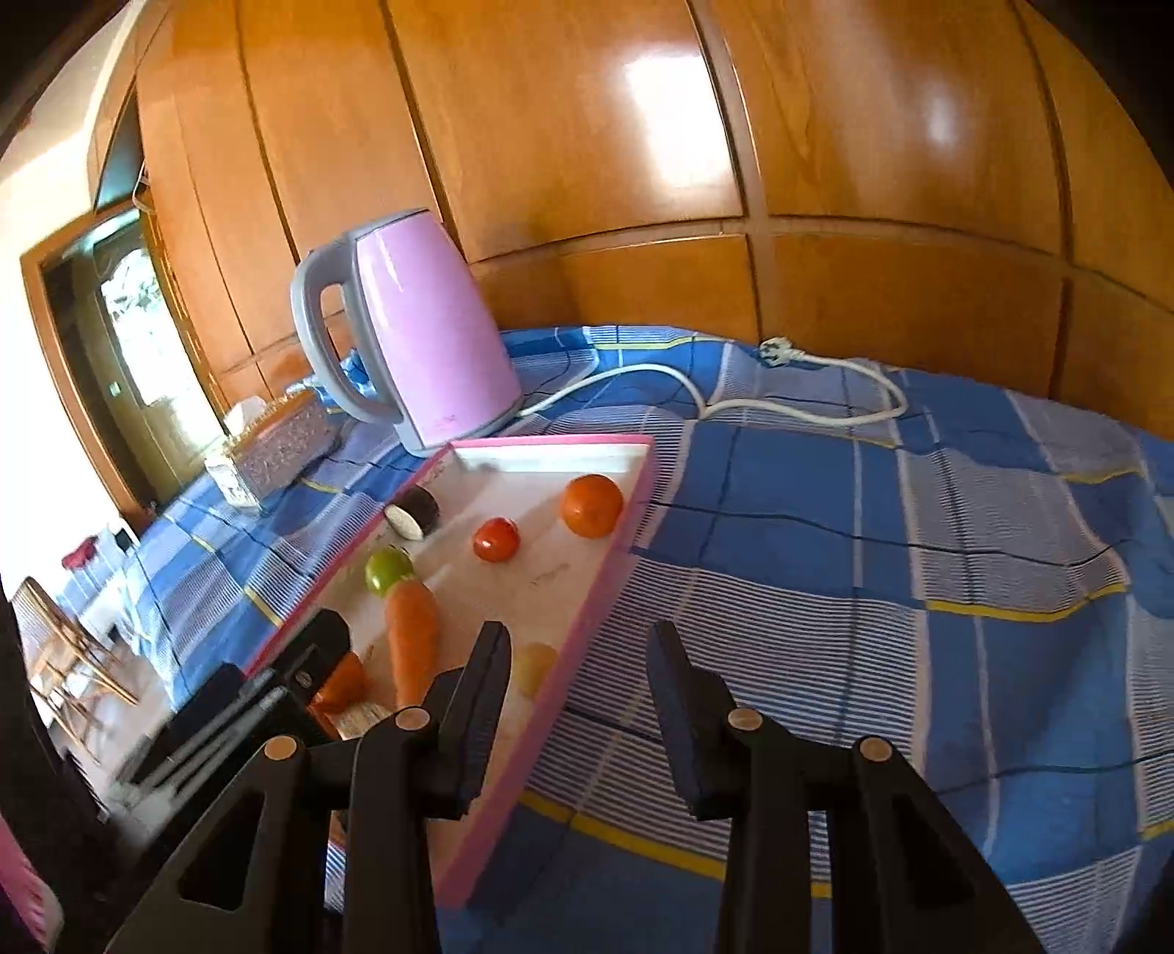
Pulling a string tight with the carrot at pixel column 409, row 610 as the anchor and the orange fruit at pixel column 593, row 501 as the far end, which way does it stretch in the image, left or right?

right

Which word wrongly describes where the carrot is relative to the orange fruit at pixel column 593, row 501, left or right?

right

